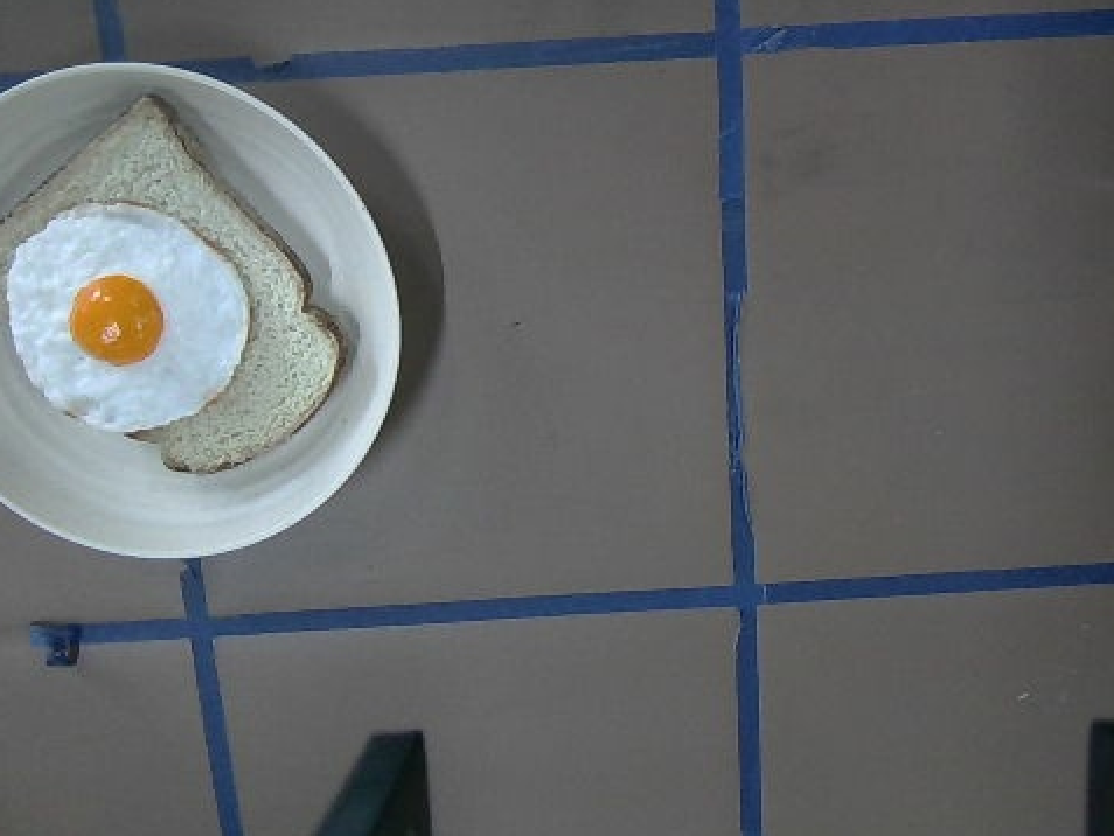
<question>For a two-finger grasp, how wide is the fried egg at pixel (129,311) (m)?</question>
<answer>0.091 m</answer>
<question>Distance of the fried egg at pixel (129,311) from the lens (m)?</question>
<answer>0.421 m</answer>
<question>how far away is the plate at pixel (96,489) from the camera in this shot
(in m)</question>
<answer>0.455 m</answer>
